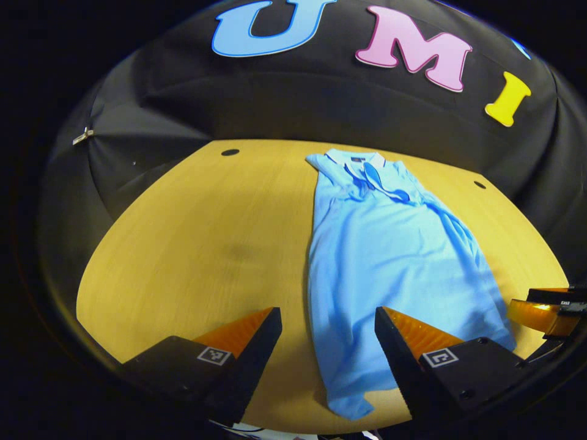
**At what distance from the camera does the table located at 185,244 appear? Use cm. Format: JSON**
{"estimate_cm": 25.6}

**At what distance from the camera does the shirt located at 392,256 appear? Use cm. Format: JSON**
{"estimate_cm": 23.8}

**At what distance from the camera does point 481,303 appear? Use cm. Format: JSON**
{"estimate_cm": 15.1}

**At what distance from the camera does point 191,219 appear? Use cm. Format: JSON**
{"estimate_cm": 29.8}

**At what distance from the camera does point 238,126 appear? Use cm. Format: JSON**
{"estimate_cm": 56.7}

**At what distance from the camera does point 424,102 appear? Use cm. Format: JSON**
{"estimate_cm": 38.1}

